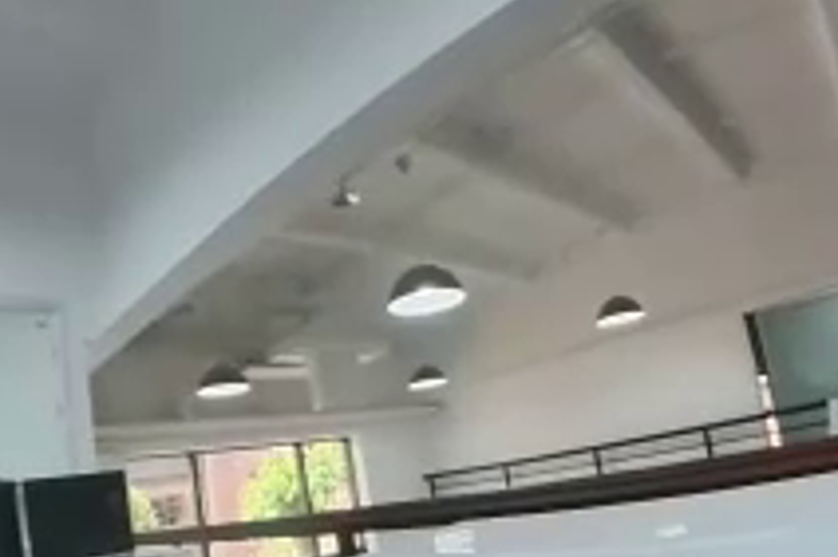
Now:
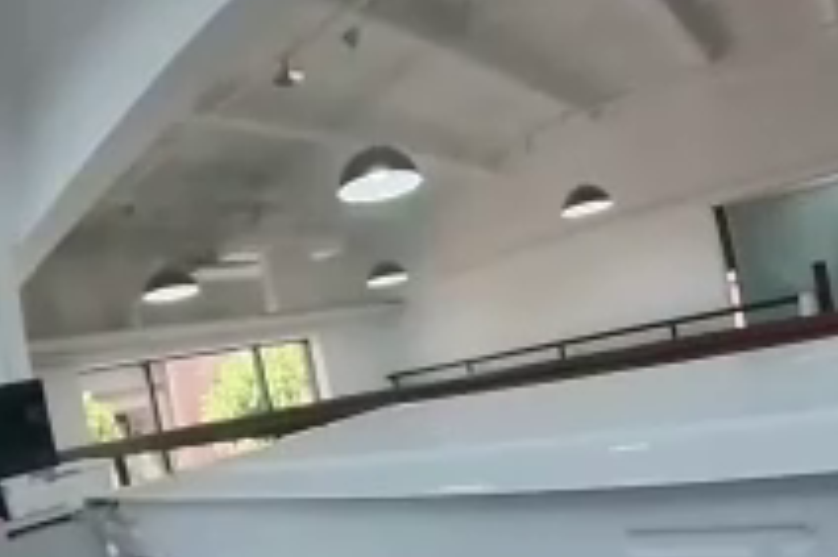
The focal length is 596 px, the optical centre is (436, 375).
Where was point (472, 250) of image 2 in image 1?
[511, 358]
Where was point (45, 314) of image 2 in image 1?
[105, 402]
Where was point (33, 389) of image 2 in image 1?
[115, 479]
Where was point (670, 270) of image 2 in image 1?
[703, 376]
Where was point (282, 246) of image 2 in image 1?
[330, 350]
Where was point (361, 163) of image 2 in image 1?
[410, 280]
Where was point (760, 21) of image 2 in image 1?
[783, 138]
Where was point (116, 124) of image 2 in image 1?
[198, 244]
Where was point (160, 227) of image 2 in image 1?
[215, 327]
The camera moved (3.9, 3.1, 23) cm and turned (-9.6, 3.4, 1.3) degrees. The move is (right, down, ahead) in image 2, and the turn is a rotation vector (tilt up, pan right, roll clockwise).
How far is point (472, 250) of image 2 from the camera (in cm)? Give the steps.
Match in image 1: (511, 358)
Lens distortion: small
With the camera's turn undone = (511, 358) rotated by (9.6, -3.4, -1.3) degrees = (475, 256)
Disparity in y = 256 - 250 = 6 px, too small to triangulate
Depth by eye ≈ 666.1 cm
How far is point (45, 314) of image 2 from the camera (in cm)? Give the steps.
Match in image 1: (105, 402)
Lens distortion: too large to triangulate
Depth by eye ≈ 493.7 cm
